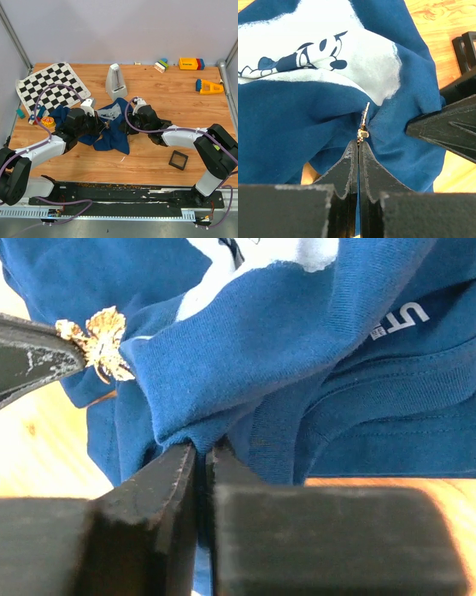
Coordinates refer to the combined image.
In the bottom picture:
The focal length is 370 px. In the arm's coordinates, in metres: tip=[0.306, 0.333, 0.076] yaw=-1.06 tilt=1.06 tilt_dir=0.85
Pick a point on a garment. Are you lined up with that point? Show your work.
Garment: pixel (306, 339)
Where the gripper would land if it went straight down: (268, 428)
Offset right in the picture ≈ 0.048 m
Offset up in the picture ≈ 0.030 m
Picture right, in the arm's axes = (cos(yaw), sin(yaw)) = (cos(-1.06), sin(-1.06)) = (0.489, -0.872)
Picture up, in the arm's axes = (-sin(yaw), cos(yaw)) = (0.872, 0.489)
Move = offset right * picture right + offset up * picture up = 0.048 * (0.489, -0.872) + 0.030 * (0.872, 0.489) = (0.050, -0.027) m
Goal = tip + move = (0.306, 0.333) + (0.050, -0.027) = (0.356, 0.306) m
Distance to move = sqrt(0.050^2 + (-0.027)^2) = 0.057 m
Lined up (within 0.02 m)? 0.057 >= 0.02, so no
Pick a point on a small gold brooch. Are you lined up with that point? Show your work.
Small gold brooch: pixel (100, 342)
Where the gripper would land if it went straight down: (268, 428)
Offset right in the picture ≈ -0.042 m
Offset up in the picture ≈ 0.038 m
Picture right, in the arm's axes = (cos(yaw), sin(yaw)) = (cos(-1.06), sin(-1.06)) = (0.489, -0.872)
Picture up, in the arm's axes = (-sin(yaw), cos(yaw)) = (0.872, 0.489)
Move = offset right * picture right + offset up * picture up = -0.042 * (0.489, -0.872) + 0.038 * (0.872, 0.489) = (0.013, 0.055) m
Goal = tip + move = (0.306, 0.333) + (0.013, 0.055) = (0.319, 0.388) m
Distance to move = sqrt(0.013^2 + 0.055^2) = 0.057 m
Lined up (within 0.02 m)? 0.057 >= 0.02, so no
